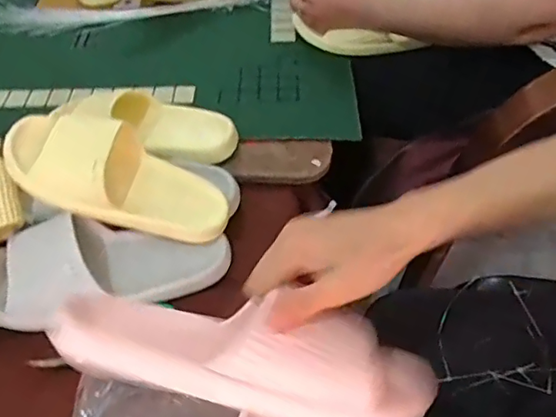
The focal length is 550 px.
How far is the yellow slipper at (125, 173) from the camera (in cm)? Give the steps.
Edge pixels: (5, 137), (229, 210)
Real size across the view ≈ 26.1 cm
Size in pixels = √((229 − 5)² + (210 − 137)²) = 236 px
Depth = focal length × real size ÷ size in pixels = 550 × 26.1 ÷ 236 = 60.8 cm
